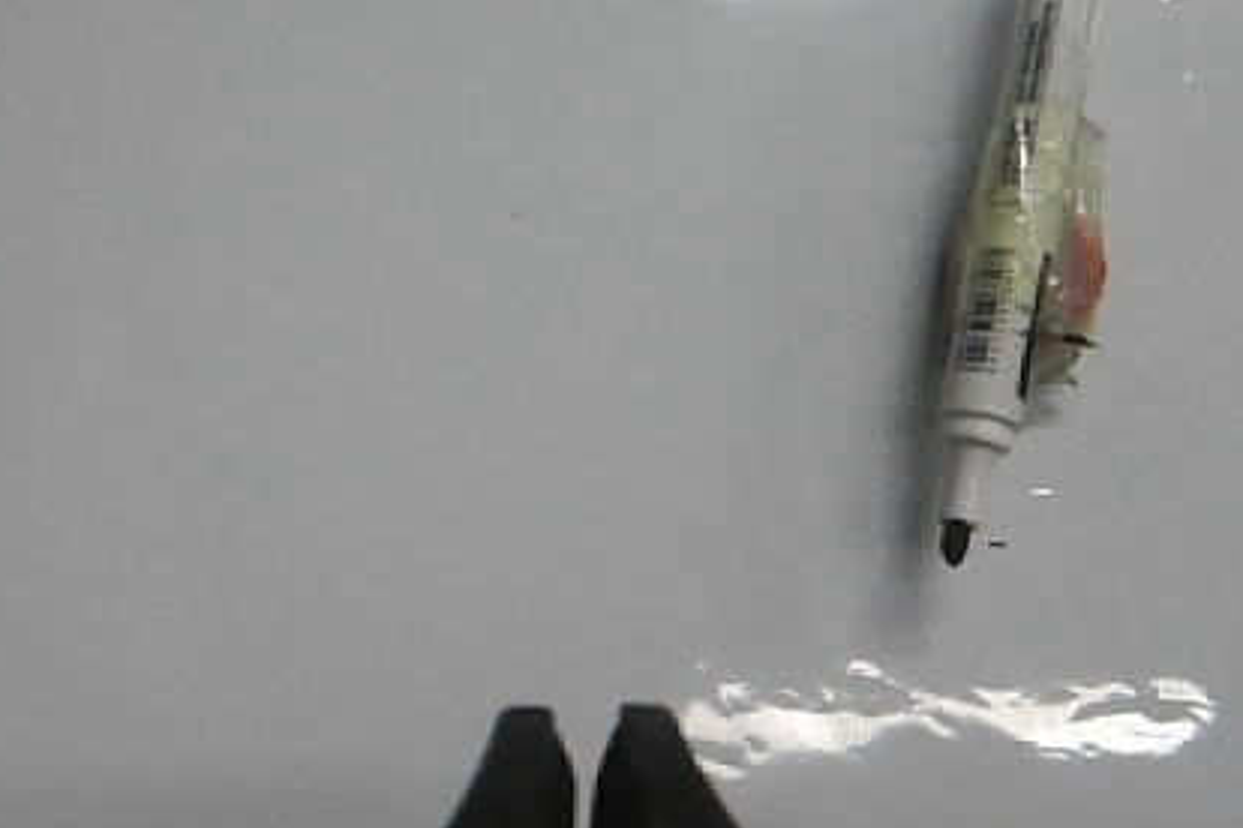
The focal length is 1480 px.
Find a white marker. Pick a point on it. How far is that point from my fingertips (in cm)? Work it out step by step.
Where the fingertips would meet: pixel (578, 813), depth ≈ 11.6 cm
White marker: pixel (1025, 181), depth ≈ 26.8 cm
Forward = object depth - fingertip depth = 26.8 - 11.6 = 15.2 cm
Right of the fingertips ≈ 8.0 cm
Down from the fingertips ≈ -7.1 cm
Distance = √(forward² + right² + down²) = √(15.2² + 8.0² + (-7.1)²) = 18.6 cm
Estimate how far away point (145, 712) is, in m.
0.265
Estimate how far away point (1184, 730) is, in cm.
26.8
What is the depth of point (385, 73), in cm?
30.1
